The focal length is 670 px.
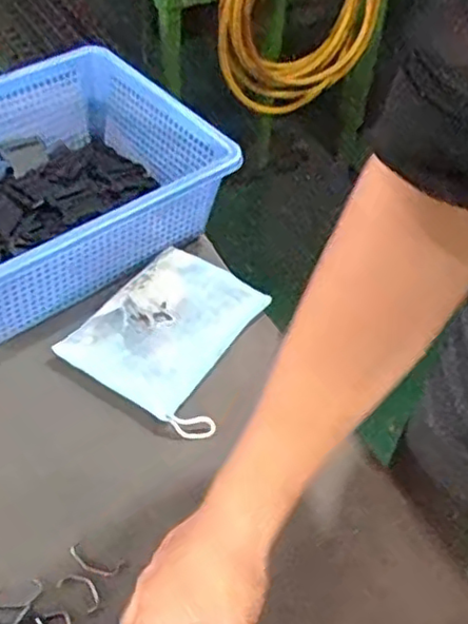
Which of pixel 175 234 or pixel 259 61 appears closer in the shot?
pixel 175 234

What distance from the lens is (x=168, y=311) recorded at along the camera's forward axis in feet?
1.938

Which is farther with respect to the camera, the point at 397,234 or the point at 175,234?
the point at 175,234

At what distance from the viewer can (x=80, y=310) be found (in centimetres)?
62.0

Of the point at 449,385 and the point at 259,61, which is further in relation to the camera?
the point at 259,61

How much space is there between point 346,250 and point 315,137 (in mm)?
1611

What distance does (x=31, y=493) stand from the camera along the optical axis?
1.621 ft

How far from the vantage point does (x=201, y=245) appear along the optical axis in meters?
0.698

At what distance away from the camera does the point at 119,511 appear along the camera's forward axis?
0.491m

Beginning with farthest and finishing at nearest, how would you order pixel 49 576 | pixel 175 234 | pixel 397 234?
pixel 175 234 → pixel 49 576 → pixel 397 234

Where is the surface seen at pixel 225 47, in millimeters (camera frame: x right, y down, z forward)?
(-19, -556, 1499)

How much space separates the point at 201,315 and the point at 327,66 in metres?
1.238

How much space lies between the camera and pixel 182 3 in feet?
4.769

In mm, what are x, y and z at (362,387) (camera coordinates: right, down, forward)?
(64, 39, 335)

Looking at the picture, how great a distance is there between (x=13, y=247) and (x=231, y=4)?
981 millimetres

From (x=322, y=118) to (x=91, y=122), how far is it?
1209 millimetres

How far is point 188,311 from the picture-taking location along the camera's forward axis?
23.31 inches

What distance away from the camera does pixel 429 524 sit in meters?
0.490

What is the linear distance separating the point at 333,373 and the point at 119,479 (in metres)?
0.244

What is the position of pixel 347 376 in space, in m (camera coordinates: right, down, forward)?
(0.057, 0.033, 0.334)

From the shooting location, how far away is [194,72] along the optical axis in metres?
1.584

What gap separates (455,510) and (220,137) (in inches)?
14.95

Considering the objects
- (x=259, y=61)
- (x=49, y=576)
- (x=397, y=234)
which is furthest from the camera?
(x=259, y=61)
